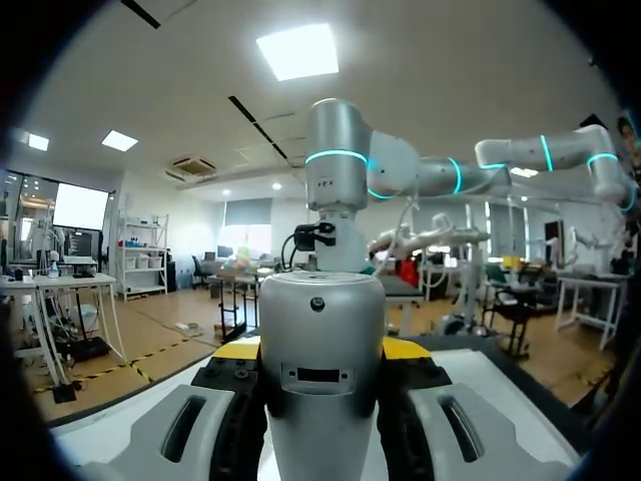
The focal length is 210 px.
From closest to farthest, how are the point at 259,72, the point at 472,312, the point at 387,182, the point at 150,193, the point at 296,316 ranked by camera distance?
the point at 296,316, the point at 387,182, the point at 259,72, the point at 472,312, the point at 150,193

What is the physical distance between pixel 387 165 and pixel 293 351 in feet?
1.105

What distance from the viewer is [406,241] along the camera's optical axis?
143.2 cm

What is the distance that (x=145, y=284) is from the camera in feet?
10.714

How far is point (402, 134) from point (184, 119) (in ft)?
9.548

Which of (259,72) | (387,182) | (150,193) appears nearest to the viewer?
(387,182)

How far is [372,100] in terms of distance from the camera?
1873 millimetres

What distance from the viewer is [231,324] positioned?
2.250 metres

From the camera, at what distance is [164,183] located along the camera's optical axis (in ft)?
12.329

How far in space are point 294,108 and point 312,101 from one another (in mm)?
248

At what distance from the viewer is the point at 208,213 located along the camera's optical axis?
16.917ft

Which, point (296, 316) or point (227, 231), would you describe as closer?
point (296, 316)

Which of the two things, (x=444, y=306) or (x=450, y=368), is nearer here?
(x=450, y=368)

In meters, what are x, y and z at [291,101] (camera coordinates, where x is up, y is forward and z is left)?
(1.614, 1.921, 0.370)

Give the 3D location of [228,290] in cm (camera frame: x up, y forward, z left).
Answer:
(-90.6, 415.8, 206.9)

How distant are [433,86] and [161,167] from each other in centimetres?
460.2

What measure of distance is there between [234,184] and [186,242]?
6.238 feet

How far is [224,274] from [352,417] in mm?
2060

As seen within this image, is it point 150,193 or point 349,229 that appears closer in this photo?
point 349,229

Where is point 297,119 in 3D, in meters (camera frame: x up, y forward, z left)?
(1.597, 2.287, 0.343)

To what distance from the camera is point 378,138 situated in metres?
0.323

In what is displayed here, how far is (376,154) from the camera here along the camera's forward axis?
32.5 centimetres

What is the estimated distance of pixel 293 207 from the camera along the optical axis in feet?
16.031
